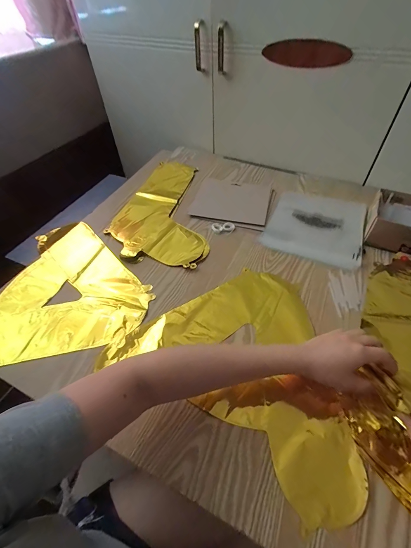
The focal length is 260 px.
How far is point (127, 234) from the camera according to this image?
62.0 centimetres

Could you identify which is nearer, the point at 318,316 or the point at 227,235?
the point at 318,316

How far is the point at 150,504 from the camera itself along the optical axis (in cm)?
42.6

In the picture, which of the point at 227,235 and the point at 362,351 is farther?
the point at 227,235

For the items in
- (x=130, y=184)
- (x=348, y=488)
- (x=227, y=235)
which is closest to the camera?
(x=348, y=488)

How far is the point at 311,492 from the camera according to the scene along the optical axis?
31.3 cm

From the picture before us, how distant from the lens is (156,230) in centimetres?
63.0

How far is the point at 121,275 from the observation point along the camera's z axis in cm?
54.6

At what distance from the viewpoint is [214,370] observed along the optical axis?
318 millimetres

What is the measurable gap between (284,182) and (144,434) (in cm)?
69.7

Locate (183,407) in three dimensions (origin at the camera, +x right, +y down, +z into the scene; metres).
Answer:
(-0.033, 0.193, 0.381)

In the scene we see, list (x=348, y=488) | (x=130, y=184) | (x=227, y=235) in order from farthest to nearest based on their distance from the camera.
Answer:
(x=130, y=184) > (x=227, y=235) > (x=348, y=488)

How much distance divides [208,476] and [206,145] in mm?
845

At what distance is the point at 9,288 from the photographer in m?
0.540

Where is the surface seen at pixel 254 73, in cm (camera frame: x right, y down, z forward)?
(13.3, -54.1, 70.9)

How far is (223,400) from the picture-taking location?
386mm

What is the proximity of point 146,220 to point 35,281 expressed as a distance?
0.278 m

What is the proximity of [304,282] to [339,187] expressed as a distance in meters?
0.400

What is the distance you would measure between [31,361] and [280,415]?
0.405 m

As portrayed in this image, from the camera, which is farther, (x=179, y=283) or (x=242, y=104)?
(x=242, y=104)

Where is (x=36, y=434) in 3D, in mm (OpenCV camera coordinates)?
(-140, 133, 218)

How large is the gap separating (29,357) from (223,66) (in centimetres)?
80.5

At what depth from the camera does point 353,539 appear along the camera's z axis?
0.949ft
